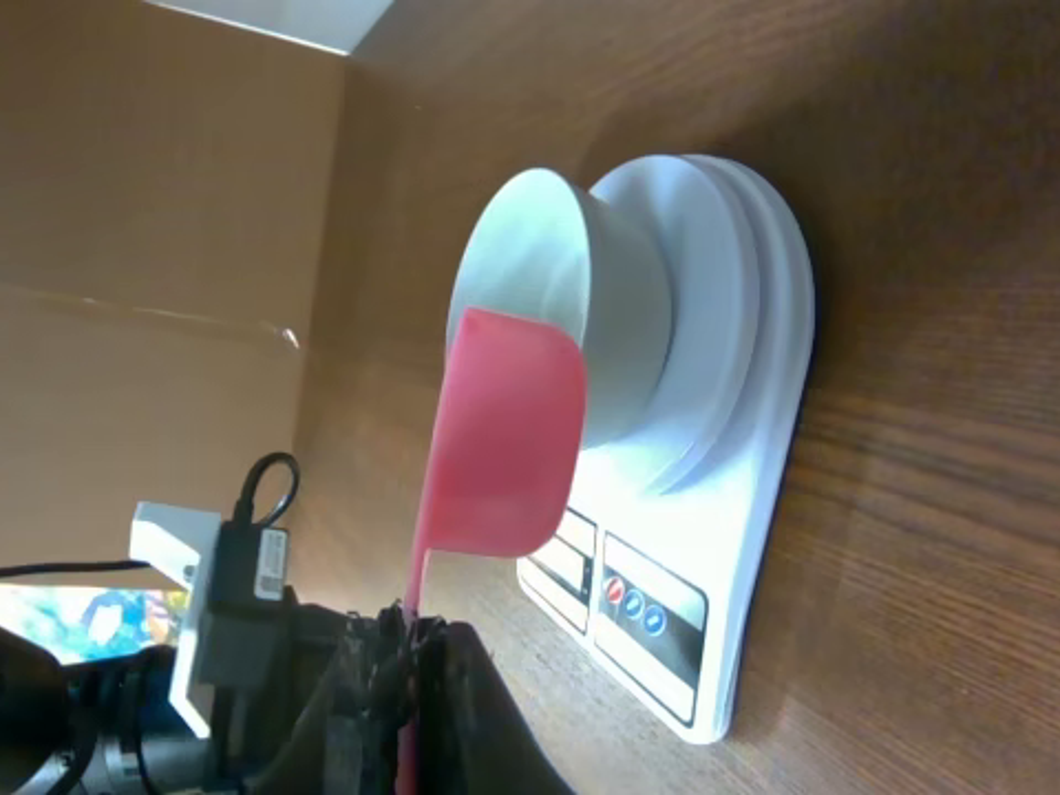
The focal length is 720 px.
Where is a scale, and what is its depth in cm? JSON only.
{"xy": [641, 575], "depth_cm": 29.6}
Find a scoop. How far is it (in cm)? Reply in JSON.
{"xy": [509, 427], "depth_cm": 11.4}
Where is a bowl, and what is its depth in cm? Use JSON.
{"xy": [581, 244], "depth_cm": 24.4}
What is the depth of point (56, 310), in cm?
97.5
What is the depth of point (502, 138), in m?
0.522
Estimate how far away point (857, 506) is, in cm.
23.2
